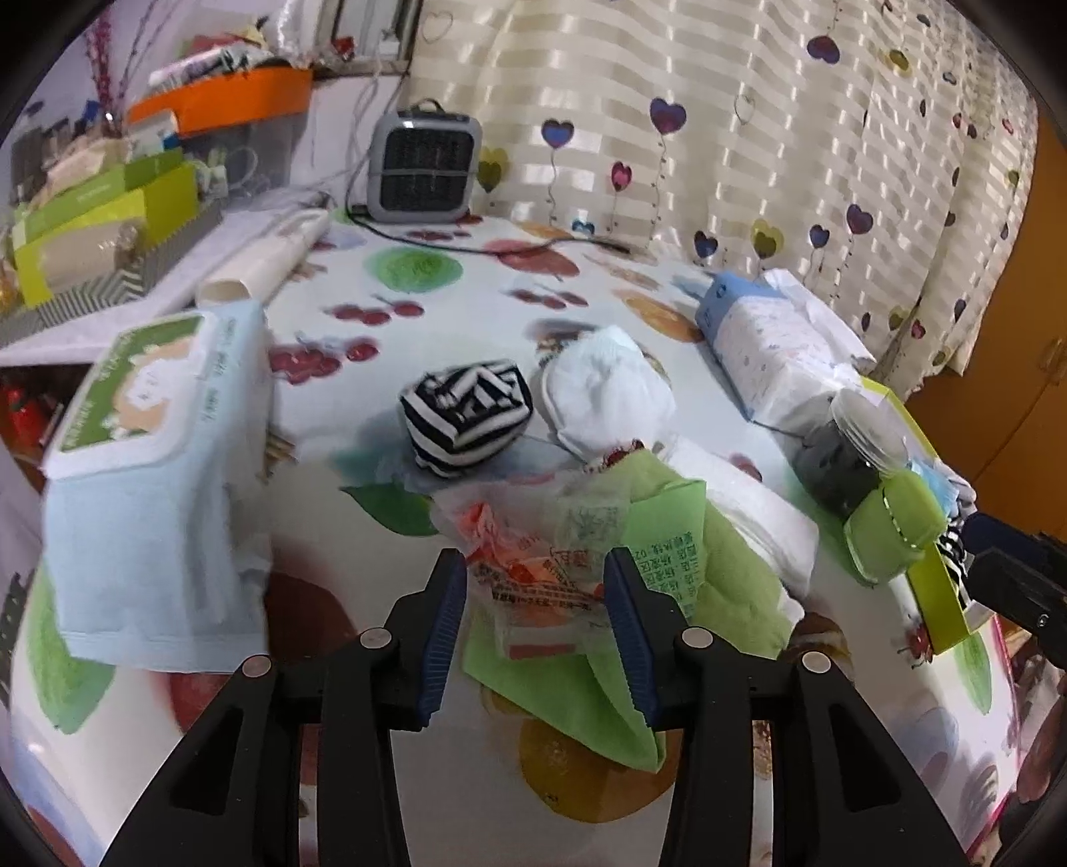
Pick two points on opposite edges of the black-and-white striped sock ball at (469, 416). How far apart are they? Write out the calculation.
Physical size ≈ 4.3 cm
Opposite edges: (456, 366), (483, 463)
Size in the image = sqrt((483 - 456)^2 + (463 - 366)^2) = 101 px
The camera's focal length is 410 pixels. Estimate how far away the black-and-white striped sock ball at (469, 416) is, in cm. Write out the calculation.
Distance = focal length * physical size / size in the image = 410 * 4.3 / 101 = 17.5 cm
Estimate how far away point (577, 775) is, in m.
0.106
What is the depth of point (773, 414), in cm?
25.3
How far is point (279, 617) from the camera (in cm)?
12.0
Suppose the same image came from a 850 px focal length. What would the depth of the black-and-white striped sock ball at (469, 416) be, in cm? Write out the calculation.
Distance = focal length * physical size / size in the image = 850 * 4.3 / 101 = 36.2 cm
